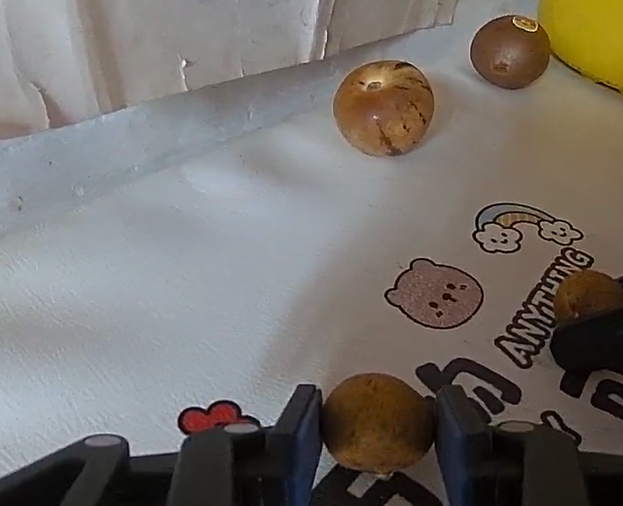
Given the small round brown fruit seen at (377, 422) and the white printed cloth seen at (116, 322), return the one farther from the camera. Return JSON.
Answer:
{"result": "white printed cloth"}
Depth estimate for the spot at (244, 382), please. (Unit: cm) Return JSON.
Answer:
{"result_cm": 18.3}
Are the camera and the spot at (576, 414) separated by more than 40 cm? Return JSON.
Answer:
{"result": false}
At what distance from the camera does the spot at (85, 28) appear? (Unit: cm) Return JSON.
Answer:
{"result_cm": 19.6}
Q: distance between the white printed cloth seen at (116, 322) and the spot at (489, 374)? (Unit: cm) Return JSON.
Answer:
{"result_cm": 12.0}
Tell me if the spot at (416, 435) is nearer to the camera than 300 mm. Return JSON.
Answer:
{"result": true}
